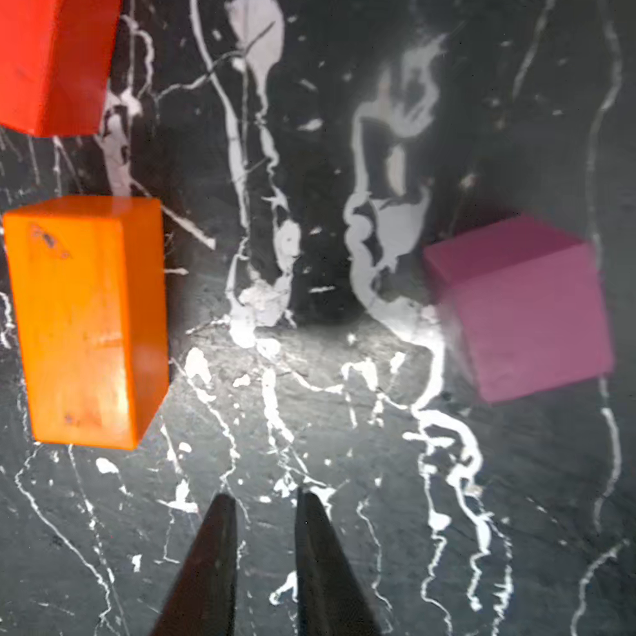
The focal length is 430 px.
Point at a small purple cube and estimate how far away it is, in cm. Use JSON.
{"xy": [516, 277], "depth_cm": 9.3}
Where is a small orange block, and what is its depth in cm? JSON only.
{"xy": [86, 258], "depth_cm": 10.5}
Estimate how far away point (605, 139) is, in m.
0.111
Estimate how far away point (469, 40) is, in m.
0.108
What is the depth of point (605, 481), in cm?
13.8
